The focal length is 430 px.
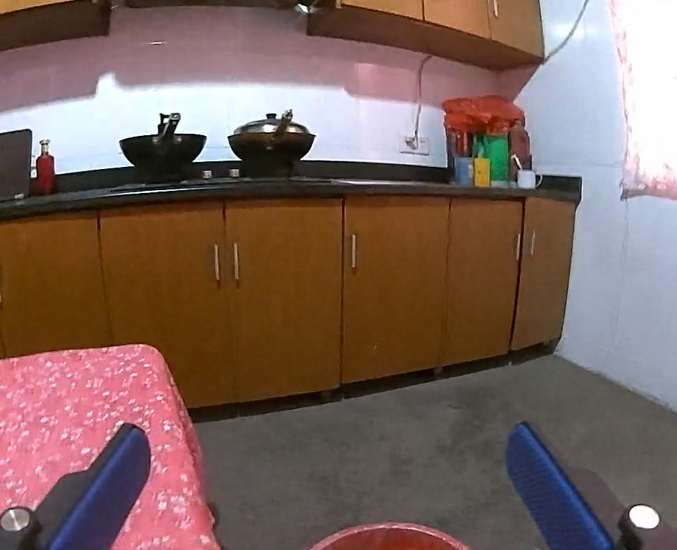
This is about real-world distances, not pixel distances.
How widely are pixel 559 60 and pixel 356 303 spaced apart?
1595mm

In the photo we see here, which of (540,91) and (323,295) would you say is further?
(540,91)

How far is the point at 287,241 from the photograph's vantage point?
134.4cm

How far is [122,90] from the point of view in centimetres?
153.7

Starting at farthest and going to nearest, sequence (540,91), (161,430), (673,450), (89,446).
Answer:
(540,91), (673,450), (161,430), (89,446)

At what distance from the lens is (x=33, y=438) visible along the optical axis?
398mm

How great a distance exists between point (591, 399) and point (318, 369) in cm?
110.1

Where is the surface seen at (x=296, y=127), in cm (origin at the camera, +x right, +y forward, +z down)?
(-14.8, 147.6, -52.6)

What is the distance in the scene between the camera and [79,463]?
370 millimetres

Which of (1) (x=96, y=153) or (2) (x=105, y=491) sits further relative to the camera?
(1) (x=96, y=153)

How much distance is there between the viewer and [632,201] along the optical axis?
1.500 metres

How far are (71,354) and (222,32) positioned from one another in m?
1.573

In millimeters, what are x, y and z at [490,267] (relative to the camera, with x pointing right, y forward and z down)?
(608, 1660, -37)

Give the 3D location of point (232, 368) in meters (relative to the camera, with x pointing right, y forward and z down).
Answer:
(-0.344, 1.356, 0.302)

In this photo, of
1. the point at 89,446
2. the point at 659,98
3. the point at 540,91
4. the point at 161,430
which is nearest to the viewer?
the point at 89,446

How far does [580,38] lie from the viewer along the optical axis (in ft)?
5.264

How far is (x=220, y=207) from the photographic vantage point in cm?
124.8

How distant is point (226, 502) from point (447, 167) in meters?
1.840

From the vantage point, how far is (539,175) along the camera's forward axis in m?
1.915

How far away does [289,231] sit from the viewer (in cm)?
134.2

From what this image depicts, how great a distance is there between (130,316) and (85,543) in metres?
1.269

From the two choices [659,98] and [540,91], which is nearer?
[659,98]

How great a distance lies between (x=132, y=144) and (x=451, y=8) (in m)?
1.429
